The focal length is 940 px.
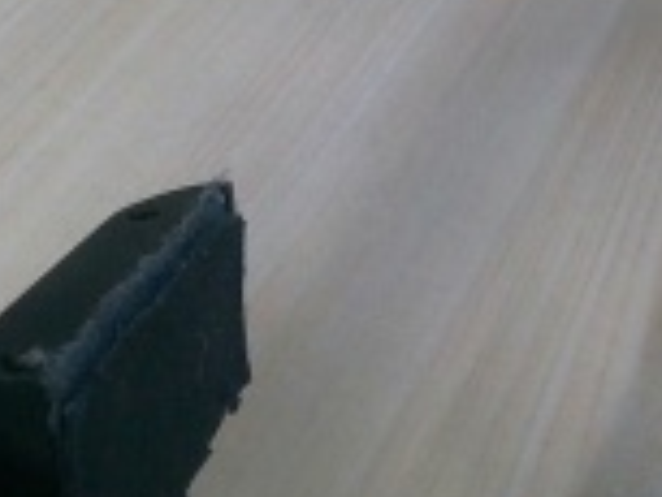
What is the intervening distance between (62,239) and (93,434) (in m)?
0.10

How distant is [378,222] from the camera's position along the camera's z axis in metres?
0.16

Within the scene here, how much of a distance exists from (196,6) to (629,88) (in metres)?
0.09

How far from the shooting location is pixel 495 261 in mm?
158

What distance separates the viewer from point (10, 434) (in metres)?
0.07

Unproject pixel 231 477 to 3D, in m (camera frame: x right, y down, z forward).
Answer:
(-0.014, 0.033, 0.146)

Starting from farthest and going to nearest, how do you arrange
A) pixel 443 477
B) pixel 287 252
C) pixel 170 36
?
pixel 170 36
pixel 287 252
pixel 443 477

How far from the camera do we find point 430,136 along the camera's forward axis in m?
0.17

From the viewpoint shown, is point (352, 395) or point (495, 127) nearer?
point (352, 395)

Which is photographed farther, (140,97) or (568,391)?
(140,97)

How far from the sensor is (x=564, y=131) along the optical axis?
0.17m

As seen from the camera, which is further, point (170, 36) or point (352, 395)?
point (170, 36)

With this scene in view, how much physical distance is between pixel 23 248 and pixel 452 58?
8.2 cm

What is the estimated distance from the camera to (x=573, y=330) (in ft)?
0.50

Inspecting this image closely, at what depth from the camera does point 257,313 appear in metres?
0.16

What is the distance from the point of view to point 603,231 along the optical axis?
0.16 meters

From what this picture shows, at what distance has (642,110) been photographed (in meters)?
0.17

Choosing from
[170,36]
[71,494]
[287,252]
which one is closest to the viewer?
[71,494]

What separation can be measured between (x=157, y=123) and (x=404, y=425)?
0.07m

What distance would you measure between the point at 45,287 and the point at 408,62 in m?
0.11

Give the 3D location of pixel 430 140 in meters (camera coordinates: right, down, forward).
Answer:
(0.018, -0.020, 0.171)

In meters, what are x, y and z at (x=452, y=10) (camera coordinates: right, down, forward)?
(0.024, -0.048, 0.186)
